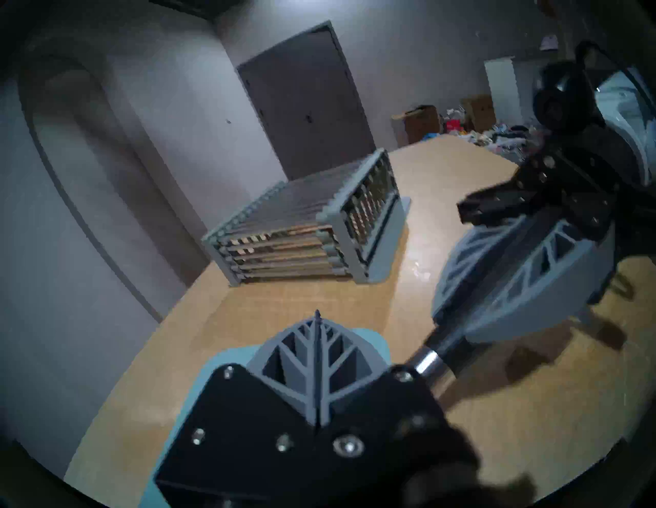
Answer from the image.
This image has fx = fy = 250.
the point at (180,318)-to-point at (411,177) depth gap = 11.9 centimetres.
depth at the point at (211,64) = 294.4 centimetres.
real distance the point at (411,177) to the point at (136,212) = 176.2 centimetres.
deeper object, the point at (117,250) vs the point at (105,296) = The point at (117,250).
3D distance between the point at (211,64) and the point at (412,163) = 372.5 centimetres.
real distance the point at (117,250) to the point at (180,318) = 140.7 centimetres.
